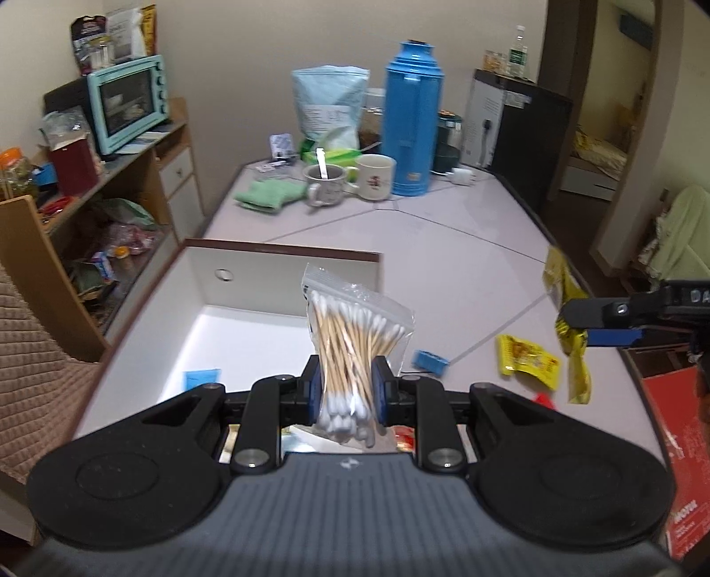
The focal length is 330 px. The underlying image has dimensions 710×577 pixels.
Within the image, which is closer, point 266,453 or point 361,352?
point 266,453

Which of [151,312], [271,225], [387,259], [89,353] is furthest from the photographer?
[89,353]

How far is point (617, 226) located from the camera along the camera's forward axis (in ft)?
5.460

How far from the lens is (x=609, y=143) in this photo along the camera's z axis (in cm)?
304.2

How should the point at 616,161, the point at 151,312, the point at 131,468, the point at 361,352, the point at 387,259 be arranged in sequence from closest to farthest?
the point at 131,468, the point at 361,352, the point at 151,312, the point at 387,259, the point at 616,161

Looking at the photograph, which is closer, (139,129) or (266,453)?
(266,453)

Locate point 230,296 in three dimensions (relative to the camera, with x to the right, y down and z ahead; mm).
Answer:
(-165, 19, 437)

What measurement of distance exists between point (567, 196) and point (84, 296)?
367.1 centimetres

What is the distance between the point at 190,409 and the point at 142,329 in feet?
0.917

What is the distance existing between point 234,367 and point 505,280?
1.493ft

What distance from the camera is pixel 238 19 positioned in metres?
0.922

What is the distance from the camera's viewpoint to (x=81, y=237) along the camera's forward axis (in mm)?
962

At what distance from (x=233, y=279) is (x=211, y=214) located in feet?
1.035

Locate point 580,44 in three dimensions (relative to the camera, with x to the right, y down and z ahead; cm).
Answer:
(183.9, -189.6, 160.0)

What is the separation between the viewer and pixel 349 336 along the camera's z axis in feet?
0.495

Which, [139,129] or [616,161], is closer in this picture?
[139,129]

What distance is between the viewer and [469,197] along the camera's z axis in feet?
2.519

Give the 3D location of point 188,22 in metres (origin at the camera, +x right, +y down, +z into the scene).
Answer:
(-0.642, -1.039, 0.895)

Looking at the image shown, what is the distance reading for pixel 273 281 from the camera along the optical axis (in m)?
0.411

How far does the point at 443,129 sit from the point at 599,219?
8.804ft

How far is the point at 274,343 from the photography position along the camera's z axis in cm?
41.2

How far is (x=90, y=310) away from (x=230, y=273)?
70.2 cm

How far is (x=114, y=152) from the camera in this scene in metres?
0.844
